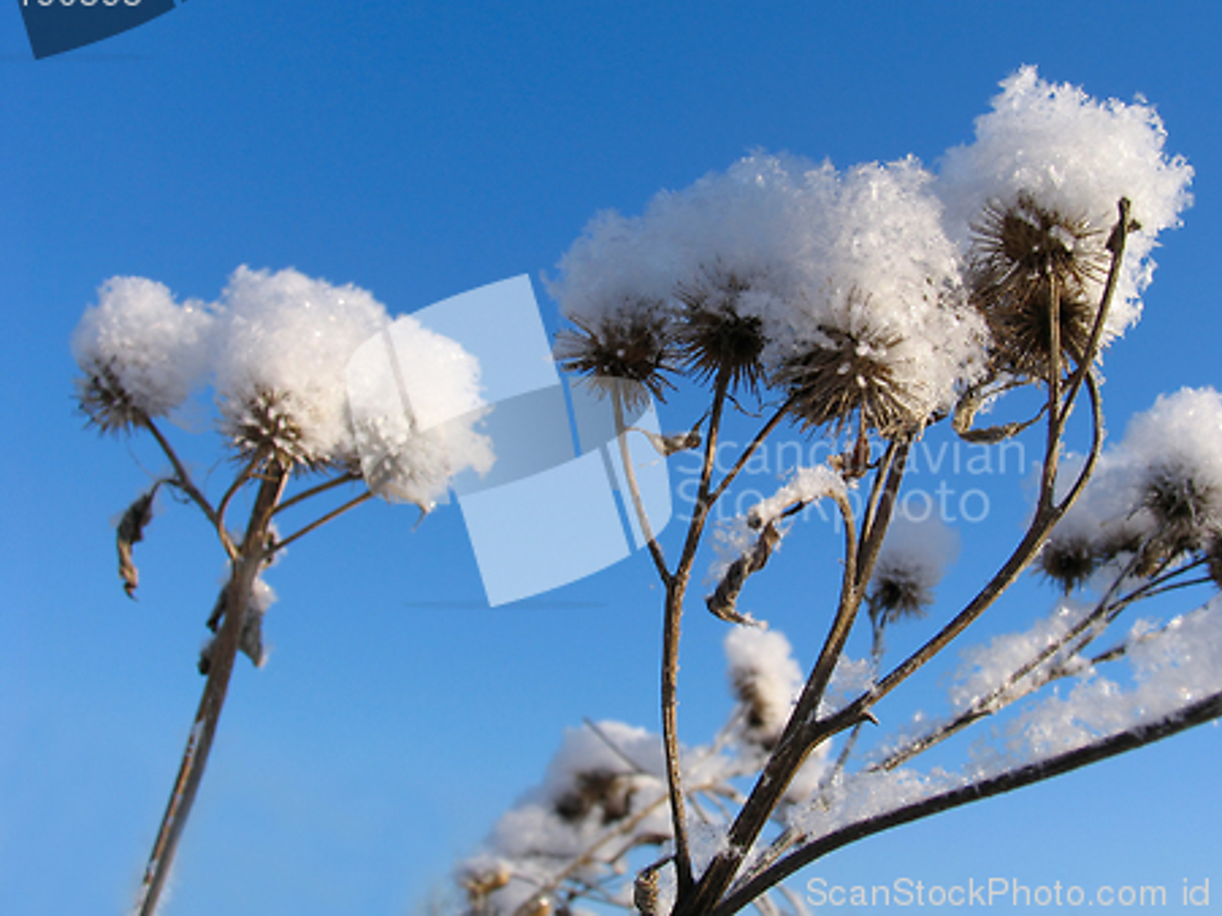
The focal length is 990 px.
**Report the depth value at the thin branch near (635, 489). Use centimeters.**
18.0 cm, roughly.

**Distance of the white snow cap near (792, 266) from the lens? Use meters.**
The camera is 0.172 m from the white snow cap near (792, 266).

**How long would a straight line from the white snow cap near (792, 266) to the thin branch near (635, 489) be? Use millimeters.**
~49 mm

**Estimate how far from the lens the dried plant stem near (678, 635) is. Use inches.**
Around 6.4 in.

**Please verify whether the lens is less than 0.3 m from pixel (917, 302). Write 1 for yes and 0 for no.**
1

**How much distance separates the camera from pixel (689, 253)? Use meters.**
About 0.183 m from the camera.

